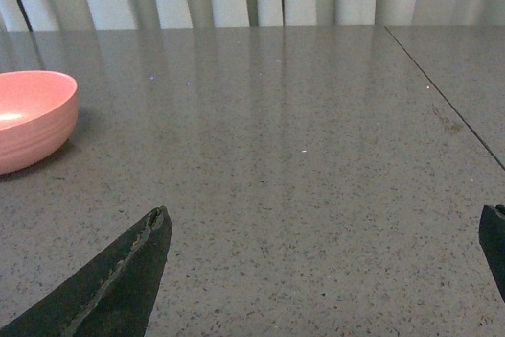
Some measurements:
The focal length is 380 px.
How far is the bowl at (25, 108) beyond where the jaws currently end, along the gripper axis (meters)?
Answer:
I'd say 0.267 meters.
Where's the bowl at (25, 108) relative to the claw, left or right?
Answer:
From what I can see, left.
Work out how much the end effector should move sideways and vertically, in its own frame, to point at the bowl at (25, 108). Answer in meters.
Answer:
The gripper should go 0.271 meters left and 0.104 meters down.
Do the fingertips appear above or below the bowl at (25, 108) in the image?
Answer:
The fingertips appear below the bowl at (25, 108) in the image.
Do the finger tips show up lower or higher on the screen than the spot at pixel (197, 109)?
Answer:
The finger tips are lower in the image.
